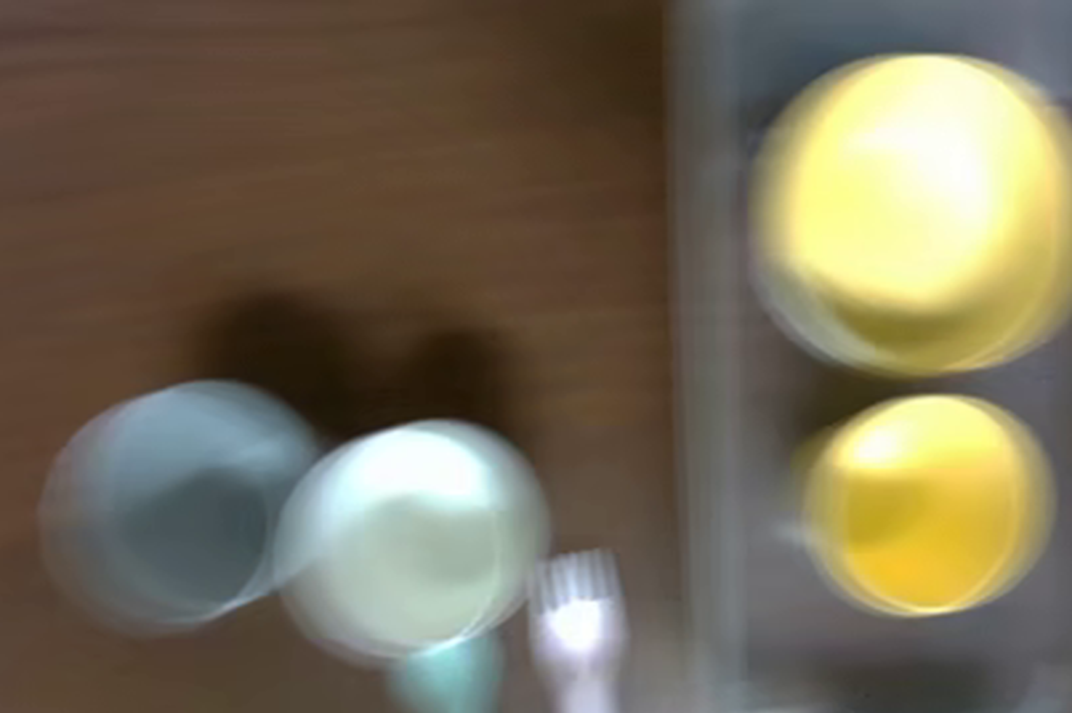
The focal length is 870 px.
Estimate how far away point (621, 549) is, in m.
0.382
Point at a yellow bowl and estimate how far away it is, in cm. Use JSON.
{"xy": [924, 198], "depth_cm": 34.3}
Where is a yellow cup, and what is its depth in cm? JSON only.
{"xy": [924, 474], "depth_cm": 33.1}
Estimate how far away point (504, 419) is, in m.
0.378
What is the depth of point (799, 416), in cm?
38.5
